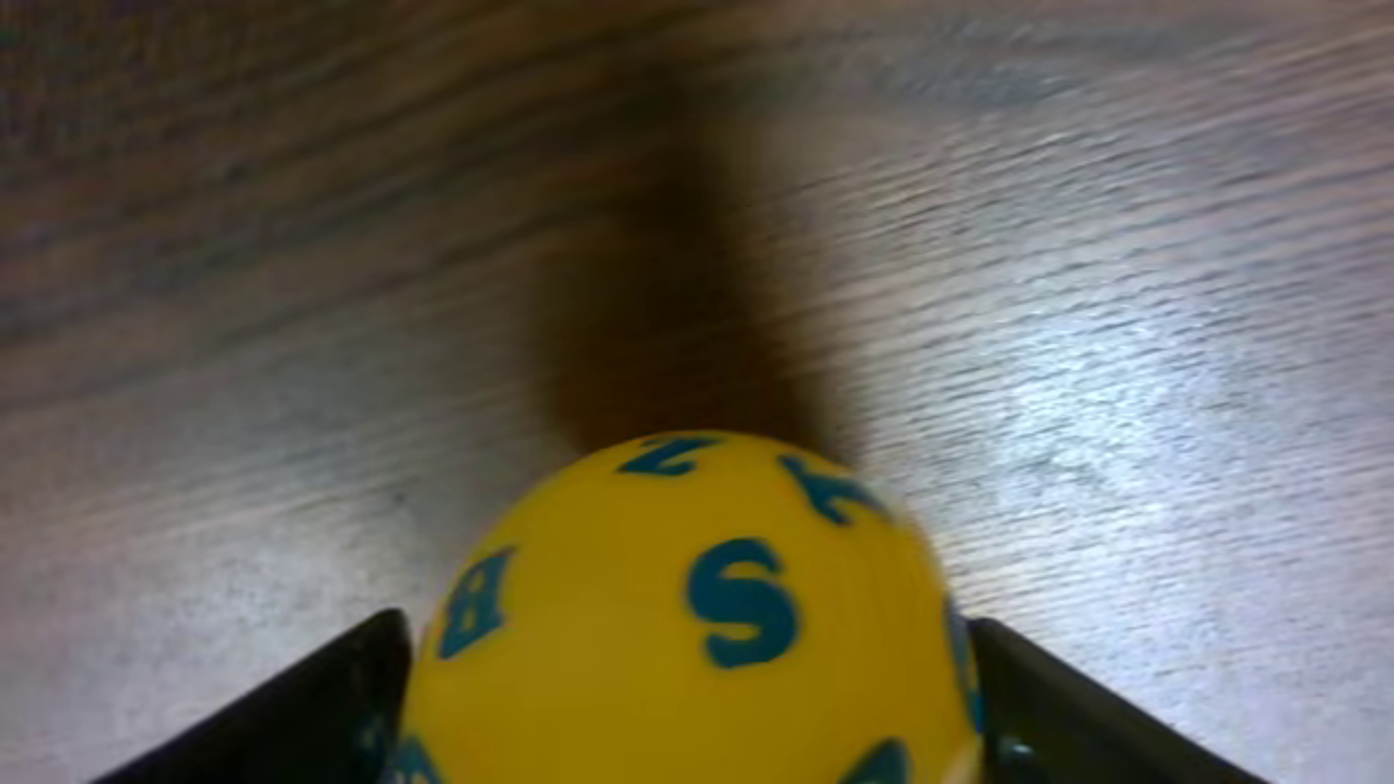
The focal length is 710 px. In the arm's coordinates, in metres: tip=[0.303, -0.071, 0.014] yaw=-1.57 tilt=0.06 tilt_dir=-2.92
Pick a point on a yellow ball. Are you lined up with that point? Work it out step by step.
Yellow ball: pixel (693, 630)
Going straight down, the gripper lands at: (688, 532)
Error right in the picture ≈ 0.000 m
Error up in the picture ≈ 0.022 m (measured parallel to the ground, though from here the point appears below the landing spot)
Picture right, in the arm's axes = (cos(yaw), sin(yaw)) = (cos(-1.57), sin(-1.57)) = (0.001, -1.000)
Picture up, in the arm's axes = (-sin(yaw), cos(yaw)) = (1.000, 0.001)
Move = error right × picture right + error up × picture up = 0.000 × (0.001, -1.000) + 0.022 × (1.000, 0.001) = (0.022, 0.000) m
Target = tip + move = (0.303, -0.071) + (0.022, 0.000) = (0.325, -0.071) m
Distance to move = √(0.022² + 0.000²) = 0.022 m
Lined up (within 0.02 m)? 0.022 ≥ 0.02, so no
